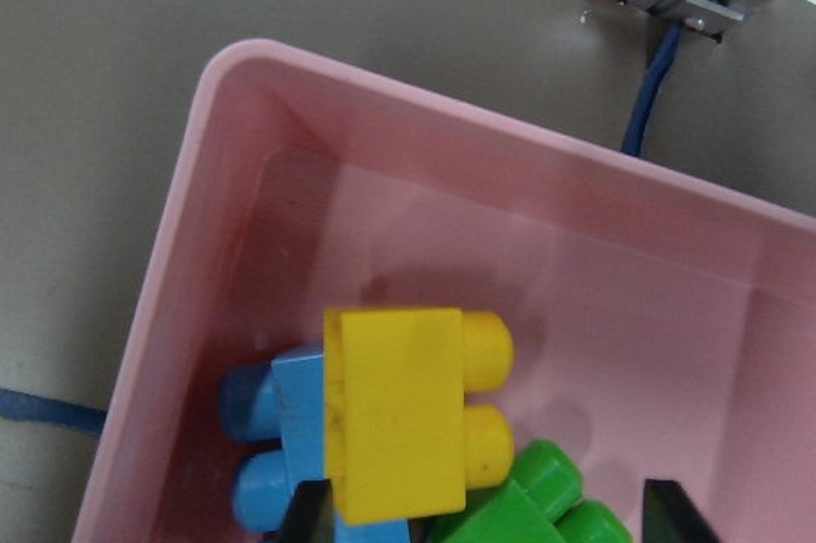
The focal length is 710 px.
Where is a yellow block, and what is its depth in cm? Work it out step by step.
Pixel: (409, 447)
Edge pixels: (417, 310), (420, 516)
Span in the image = sqrt((420 - 417)**2 + (516 - 310)**2) = 206 px
Actual span ~ 6.2 cm
Distance = focal length * actual span / span in the image = 710 * 6.2 / 206 = 21.4 cm
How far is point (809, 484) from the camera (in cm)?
30.9
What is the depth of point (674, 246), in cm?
26.4
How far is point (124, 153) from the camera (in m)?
0.26
